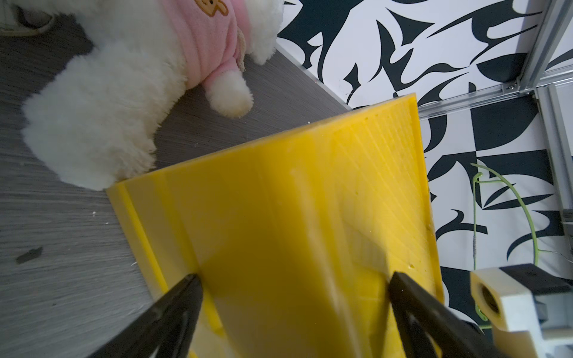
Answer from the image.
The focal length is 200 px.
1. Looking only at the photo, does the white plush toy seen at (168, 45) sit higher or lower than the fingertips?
higher
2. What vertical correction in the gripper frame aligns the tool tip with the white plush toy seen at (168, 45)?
10 cm up
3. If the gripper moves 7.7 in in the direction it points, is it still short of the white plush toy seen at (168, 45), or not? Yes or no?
no
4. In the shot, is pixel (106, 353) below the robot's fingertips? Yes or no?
yes
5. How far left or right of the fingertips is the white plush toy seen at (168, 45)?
10 cm to the left
